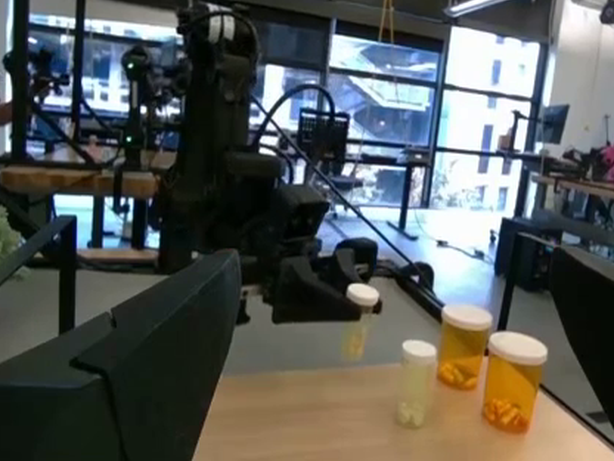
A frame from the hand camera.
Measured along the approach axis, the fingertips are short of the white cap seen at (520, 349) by 216 millimetres.
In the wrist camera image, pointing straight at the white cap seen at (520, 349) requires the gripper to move down.
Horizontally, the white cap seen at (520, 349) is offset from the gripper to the right.
